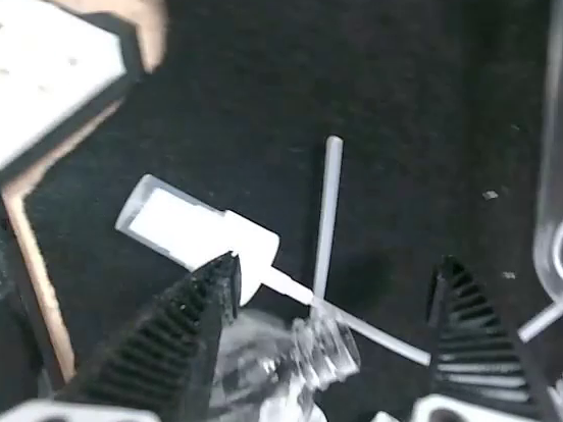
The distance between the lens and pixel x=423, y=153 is 5.1 inches.
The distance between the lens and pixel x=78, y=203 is 5.3 inches.
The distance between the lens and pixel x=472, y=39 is 4.7 inches.
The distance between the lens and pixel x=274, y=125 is 5.0 inches.
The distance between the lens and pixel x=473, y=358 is 3.6 inches.
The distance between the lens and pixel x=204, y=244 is 5.5 inches.
